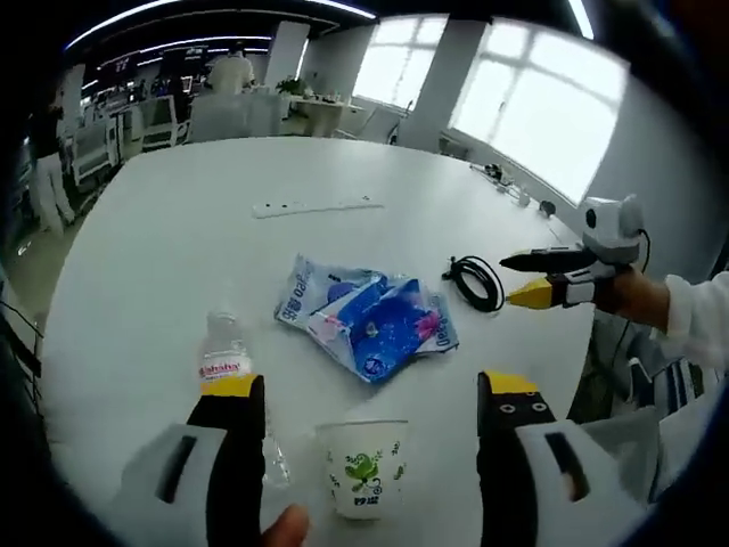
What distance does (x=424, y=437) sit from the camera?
0.644 ft

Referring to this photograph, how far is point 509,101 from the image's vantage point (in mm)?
1741

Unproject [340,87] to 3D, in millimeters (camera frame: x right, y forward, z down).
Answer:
(-655, 3883, -3818)

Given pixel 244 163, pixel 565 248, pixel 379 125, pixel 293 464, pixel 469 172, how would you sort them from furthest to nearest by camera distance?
pixel 379 125
pixel 469 172
pixel 244 163
pixel 565 248
pixel 293 464

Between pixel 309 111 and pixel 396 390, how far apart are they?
12.729ft

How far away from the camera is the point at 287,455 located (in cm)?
15.3

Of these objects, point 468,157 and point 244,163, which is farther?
point 468,157

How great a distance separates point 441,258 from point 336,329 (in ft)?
0.938

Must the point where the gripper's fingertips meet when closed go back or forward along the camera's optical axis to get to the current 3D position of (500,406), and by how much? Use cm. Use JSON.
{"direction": "back", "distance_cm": 5.2}

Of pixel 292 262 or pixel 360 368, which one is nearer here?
pixel 360 368

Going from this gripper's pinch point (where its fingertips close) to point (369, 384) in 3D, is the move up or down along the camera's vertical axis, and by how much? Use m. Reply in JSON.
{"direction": "down", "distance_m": 0.066}

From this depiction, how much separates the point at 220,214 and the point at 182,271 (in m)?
0.149

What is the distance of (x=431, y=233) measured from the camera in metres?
0.503

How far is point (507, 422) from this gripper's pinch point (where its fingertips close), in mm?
80

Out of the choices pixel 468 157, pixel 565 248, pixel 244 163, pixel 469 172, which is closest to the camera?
pixel 565 248

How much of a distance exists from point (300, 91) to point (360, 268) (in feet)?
11.408

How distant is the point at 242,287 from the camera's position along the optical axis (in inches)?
10.62

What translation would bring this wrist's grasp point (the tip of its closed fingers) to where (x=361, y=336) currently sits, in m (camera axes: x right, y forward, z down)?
(-0.007, 0.111, 0.015)

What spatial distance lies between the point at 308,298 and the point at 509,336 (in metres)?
0.314

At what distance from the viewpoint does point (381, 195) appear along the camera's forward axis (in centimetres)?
57.6

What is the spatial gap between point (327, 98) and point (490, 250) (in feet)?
11.227

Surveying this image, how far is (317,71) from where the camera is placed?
425.2 centimetres

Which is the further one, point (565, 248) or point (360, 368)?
point (565, 248)

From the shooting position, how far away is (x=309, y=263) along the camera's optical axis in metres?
0.304

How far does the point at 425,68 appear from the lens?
241.1 centimetres

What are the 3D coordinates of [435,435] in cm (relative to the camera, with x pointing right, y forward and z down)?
(6.6, 19.9, 16.9)

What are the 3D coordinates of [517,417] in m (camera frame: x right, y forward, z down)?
(0.052, 0.062, 0.052)
